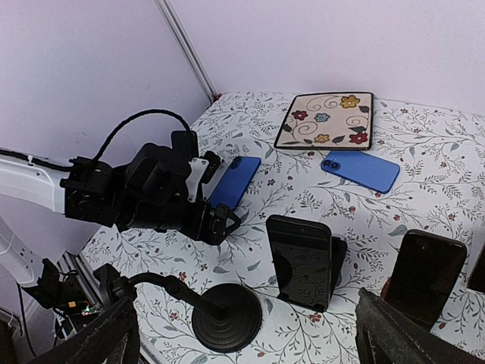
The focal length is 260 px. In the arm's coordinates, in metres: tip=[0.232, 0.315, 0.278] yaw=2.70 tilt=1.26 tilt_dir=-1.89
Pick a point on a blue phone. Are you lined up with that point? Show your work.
Blue phone: at (376, 174)
Where the gripper would land if lowered straight down: (322, 359)
Error right in the image ≈ 0.152 m
Error up in the image ≈ 0.277 m
Image right, in the arm's axes = (cos(yaw), sin(yaw)) = (cos(2.70), sin(2.70)) = (-0.904, 0.427)
Image up, in the arm's axes = (-sin(yaw), cos(yaw)) = (-0.427, -0.904)
Move = error right · image right + error up · image up = 0.152 · (-0.904, 0.427) + 0.277 · (-0.427, -0.904) = (-0.256, -0.186) m
Target = tip + move = (0.232, 0.315) + (-0.256, -0.186) = (-0.024, 0.129) m
Length of the move = √((-0.256)² + (-0.186)²) = 0.316 m
Lined up (within 0.02 m)? 0.316 ≥ 0.02, so no
